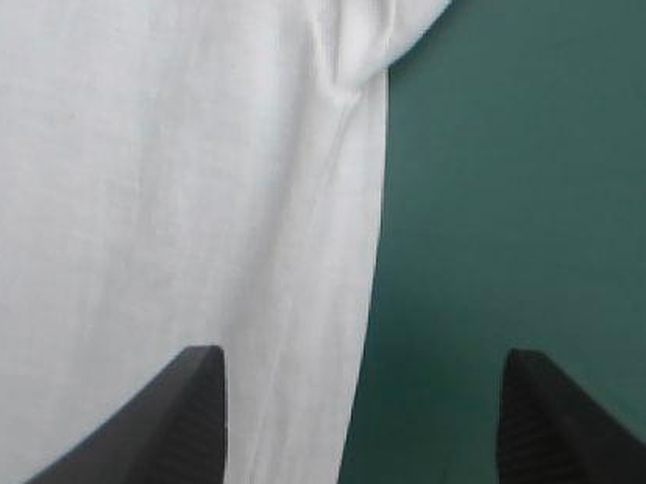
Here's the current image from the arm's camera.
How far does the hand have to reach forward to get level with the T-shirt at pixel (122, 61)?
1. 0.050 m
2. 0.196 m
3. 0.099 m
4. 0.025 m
3. 0.099 m
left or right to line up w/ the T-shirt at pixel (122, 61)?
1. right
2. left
2. left
